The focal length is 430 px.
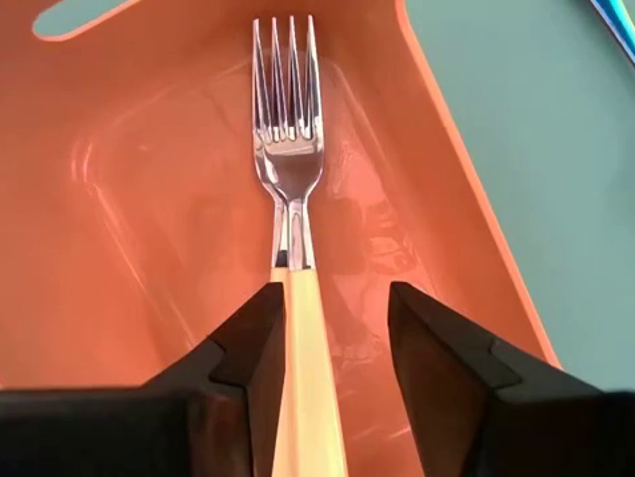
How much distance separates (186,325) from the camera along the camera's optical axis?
18.1 centimetres

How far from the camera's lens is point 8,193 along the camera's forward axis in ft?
0.426

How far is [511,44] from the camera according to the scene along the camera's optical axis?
0.594ft

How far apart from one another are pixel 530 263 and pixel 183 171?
153 millimetres

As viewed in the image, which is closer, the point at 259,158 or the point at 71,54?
the point at 71,54

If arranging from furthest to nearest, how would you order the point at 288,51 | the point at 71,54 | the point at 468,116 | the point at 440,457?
the point at 468,116 → the point at 288,51 → the point at 71,54 → the point at 440,457

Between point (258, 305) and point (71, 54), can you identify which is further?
point (71, 54)

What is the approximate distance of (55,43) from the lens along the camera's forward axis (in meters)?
0.116

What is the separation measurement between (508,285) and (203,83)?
0.434 ft

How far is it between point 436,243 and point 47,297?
0.140 metres

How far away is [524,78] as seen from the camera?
183mm

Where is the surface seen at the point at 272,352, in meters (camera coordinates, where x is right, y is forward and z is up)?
(-0.008, 0.078, -0.021)

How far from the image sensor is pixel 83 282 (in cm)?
14.8

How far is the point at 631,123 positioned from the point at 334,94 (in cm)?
12.7

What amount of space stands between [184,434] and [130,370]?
0.428 feet

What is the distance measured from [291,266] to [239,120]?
0.063 m

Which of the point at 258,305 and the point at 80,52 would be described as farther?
the point at 80,52

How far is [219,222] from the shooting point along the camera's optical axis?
6.98 inches

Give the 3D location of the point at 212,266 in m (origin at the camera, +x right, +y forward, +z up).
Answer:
(-0.044, 0.179, -0.012)

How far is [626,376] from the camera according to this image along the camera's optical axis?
0.663ft

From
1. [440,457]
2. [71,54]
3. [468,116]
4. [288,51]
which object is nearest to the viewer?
[440,457]

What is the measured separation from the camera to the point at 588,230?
193 millimetres

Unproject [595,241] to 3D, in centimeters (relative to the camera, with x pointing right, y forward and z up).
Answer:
(12.0, 19.4, -0.1)
